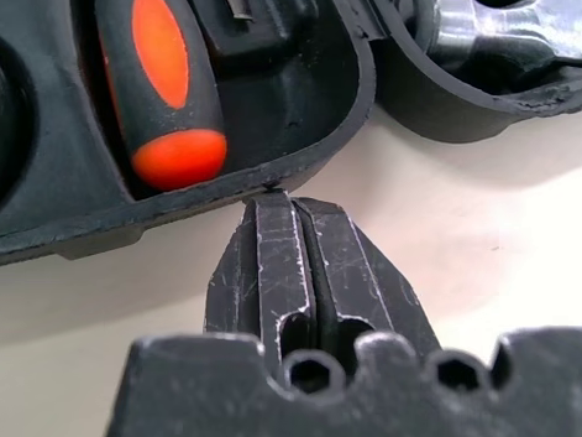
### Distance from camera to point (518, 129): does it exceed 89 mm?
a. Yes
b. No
a. Yes

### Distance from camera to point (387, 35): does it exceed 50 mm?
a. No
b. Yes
b. Yes

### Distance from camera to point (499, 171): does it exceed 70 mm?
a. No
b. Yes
b. Yes

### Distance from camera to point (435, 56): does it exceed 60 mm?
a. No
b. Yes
b. Yes

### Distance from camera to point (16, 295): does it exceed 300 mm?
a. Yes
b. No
b. No

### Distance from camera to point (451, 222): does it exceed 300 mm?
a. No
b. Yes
a. No

